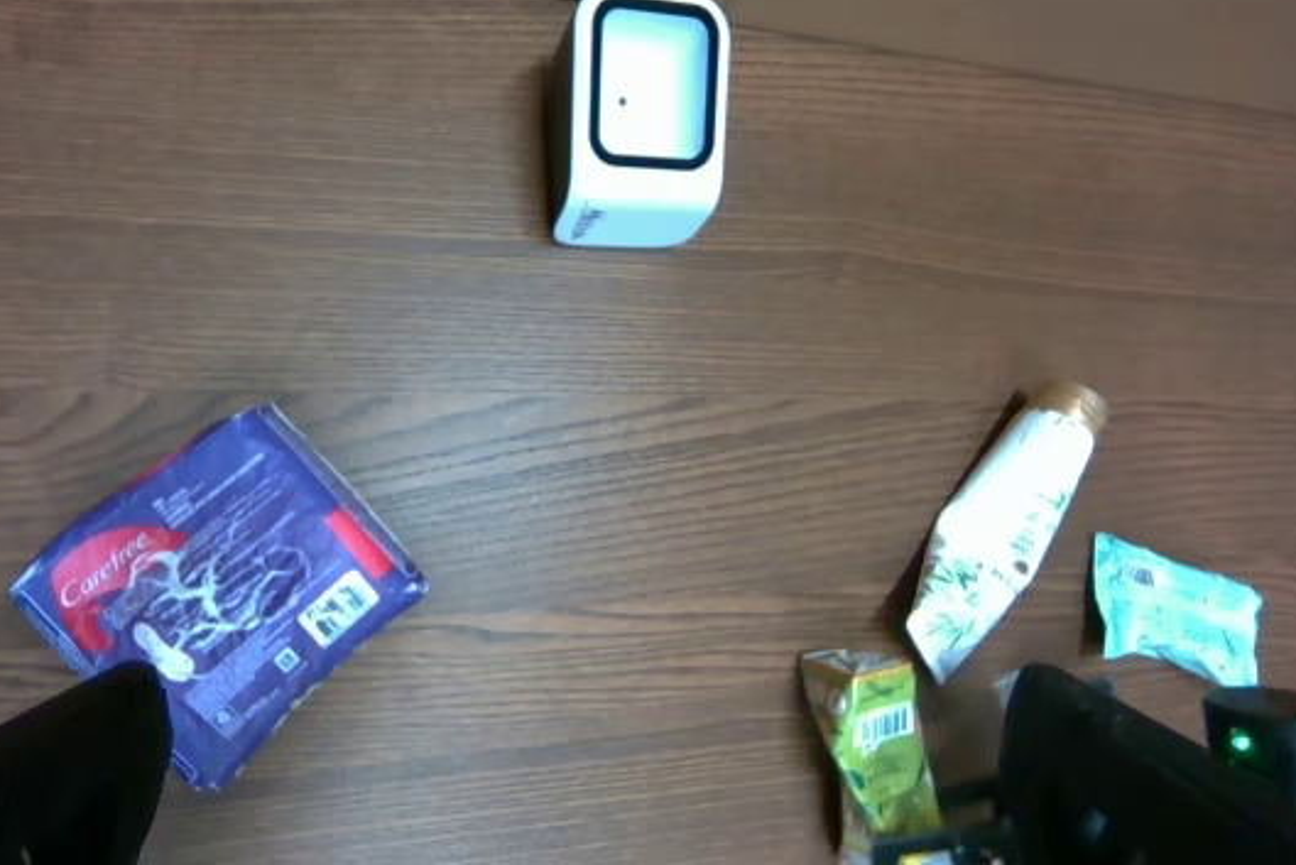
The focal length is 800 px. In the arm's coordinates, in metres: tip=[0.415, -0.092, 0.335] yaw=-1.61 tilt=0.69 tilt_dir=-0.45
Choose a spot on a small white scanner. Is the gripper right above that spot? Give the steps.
Small white scanner: pixel (635, 118)
Where the gripper would land: (376, 596)
Error right in the image: about 0.121 m
Error up in the image: about 0.249 m
Image right, in the arm's axes = (cos(yaw), sin(yaw)) = (cos(-1.61), sin(-1.61)) = (-0.039, -0.999)
Image up, in the arm's axes = (-sin(yaw), cos(yaw)) = (0.999, -0.039)
Move = error right * image right + error up * image up = 0.121 * (-0.039, -0.999) + 0.249 * (0.999, -0.039) = (0.244, -0.131) m
Goal = tip + move = (0.415, -0.092) + (0.244, -0.131) = (0.659, -0.223) m
Distance to move = sqrt(0.244^2 + (-0.131)^2) = 0.277 m
Lined up (within 0.02 m)? 0.277 >= 0.02, so no
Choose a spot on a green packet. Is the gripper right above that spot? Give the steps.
Green packet: pixel (858, 684)
Where the gripper would land: (376, 596)
Error right in the image: about 0.259 m
Error up in the image: about -0.049 m
Image right, in the arm's axes = (cos(yaw), sin(yaw)) = (cos(-1.61), sin(-1.61)) = (-0.039, -0.999)
Image up, in the arm's axes = (-sin(yaw), cos(yaw)) = (0.999, -0.039)
Move = error right * image right + error up * image up = 0.259 * (-0.039, -0.999) + (-0.049) * (0.999, -0.039) = (-0.059, -0.257) m
Goal = tip + move = (0.415, -0.092) + (-0.059, -0.257) = (0.356, -0.349) m
Distance to move = sqrt((-0.059)^2 + (-0.257)^2) = 0.264 m
Lined up (within 0.02 m)? 0.264 >= 0.02, so no
